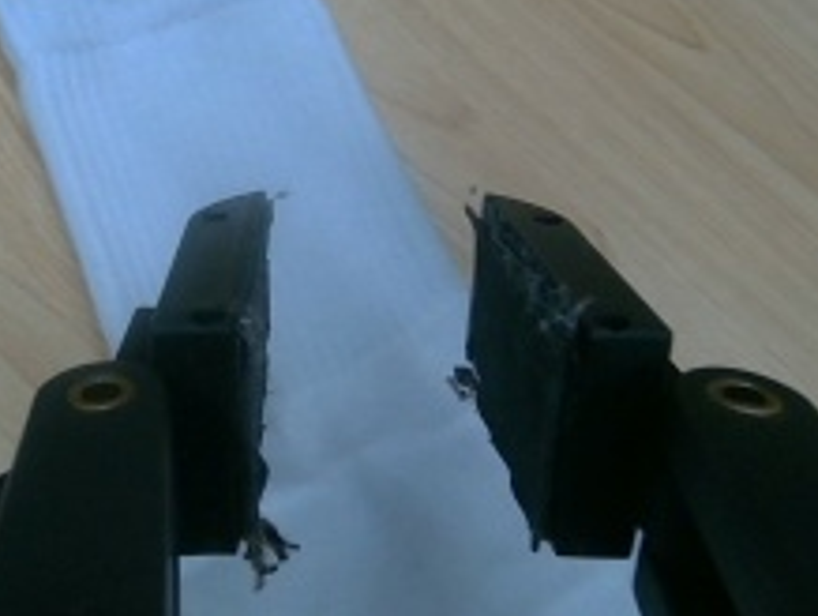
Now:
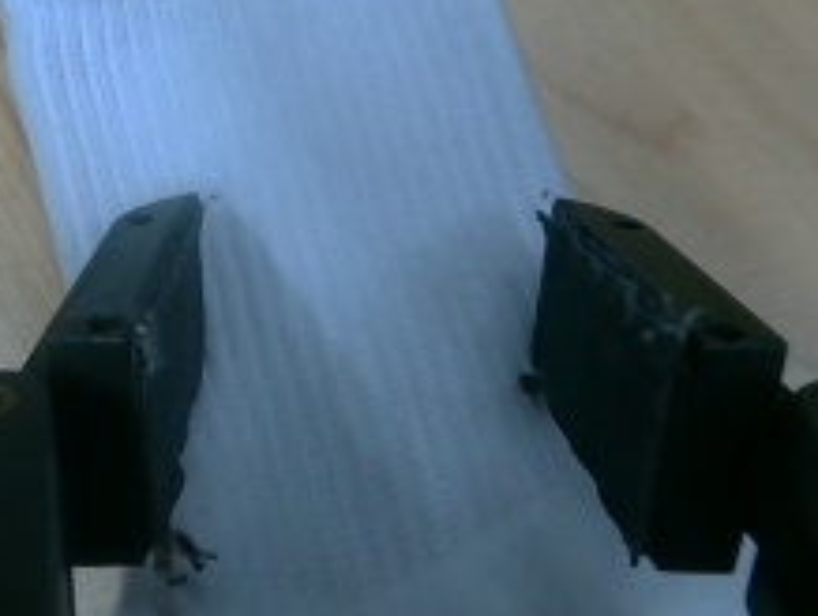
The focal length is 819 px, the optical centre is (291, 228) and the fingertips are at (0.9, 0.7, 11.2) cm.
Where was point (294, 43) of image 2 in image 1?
[210, 72]
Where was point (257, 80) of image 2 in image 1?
[188, 96]
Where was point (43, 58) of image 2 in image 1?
[45, 89]
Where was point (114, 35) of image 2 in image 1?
[92, 73]
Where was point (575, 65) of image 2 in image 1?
[394, 81]
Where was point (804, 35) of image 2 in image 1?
[538, 58]
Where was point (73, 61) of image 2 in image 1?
[66, 91]
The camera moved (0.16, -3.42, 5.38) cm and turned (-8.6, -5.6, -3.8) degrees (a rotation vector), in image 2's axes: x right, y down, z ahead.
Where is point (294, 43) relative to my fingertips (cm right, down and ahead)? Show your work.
Match in image 1: (210, 72)
Lens distortion: small
With the camera's turn undone = (210, 72) rotated by (8.6, 5.6, 3.8) degrees = (304, -62)
Disparity in y = -62 − 43 = -105 px
Pixels from centre = -62 − 228 = -290 px
Depth = (focal length × move down − pixels from centre × move ahead) / disparity = (819 × (-3.42) − (-290) × 5.38) / (-105) = (-2800.98 − (-1560.2)) / (-105) = -1240.78 / (-105) = 11.8 cm
Right of the camera = (x − centre x) × depth / focal length = (294 − 291) × 11.8 / 819 = 0.0 cm
Down from the camera = (y − centre y) × depth / focal length = (43 − 228) × 11.8 / 819 = -2.7 cm
From the fingertips = (right, down, depth) − fingertips = (0.0, -2.7, 11.8) − (0.9, 0.7, 11.2) = (-0.9, -3.4, 0.6) cm
Would closing now pinch that exact spot? no
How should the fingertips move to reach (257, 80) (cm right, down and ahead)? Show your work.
Match in image 1: (188, 96)
Lens distortion: small
With the camera's turn undone = (188, 96) rotated by (8.6, 5.6, 3.8) degrees = (280, -37)
Disparity in y = -37 − 80 = -117 px
Pixels from centre = -37 − 228 = -265 px
Depth = (focal length × move down − pixels from centre × move ahead) / disparity = (819 × (-3.42) − (-265) × 5.38) / (-117) = (-2800.98 − (-1425.7)) / (-117) = -1375.28 / (-117) = 11.8 cm
Right of the camera = (x − centre x) × depth / focal length = (257 − 291) × 11.8 / 819 = -0.5 cm
Down from the camera = (y − centre y) × depth / focal length = (80 − 228) × 11.8 / 819 = -2.1 cm
From the fingertips = (right, down, depth) − fingertips = (-0.5, -2.1, 11.8) − (0.9, 0.7, 11.2) = (-1.4, -2.8, 0.6) cm
Would closing now pinch that exact spot? no
